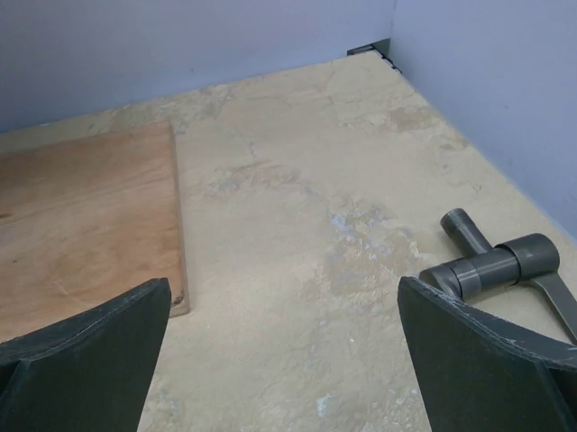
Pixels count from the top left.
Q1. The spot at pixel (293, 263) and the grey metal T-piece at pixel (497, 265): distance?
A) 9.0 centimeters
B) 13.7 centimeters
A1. B

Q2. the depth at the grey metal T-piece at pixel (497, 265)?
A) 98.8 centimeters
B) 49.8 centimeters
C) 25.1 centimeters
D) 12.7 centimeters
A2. C

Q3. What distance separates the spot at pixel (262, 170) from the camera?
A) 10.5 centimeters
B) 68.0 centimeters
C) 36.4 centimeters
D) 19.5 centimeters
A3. C

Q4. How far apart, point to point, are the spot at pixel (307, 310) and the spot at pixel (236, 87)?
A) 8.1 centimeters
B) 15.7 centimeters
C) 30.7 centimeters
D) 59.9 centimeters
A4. C

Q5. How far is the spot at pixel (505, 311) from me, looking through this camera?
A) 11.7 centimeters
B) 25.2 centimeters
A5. B

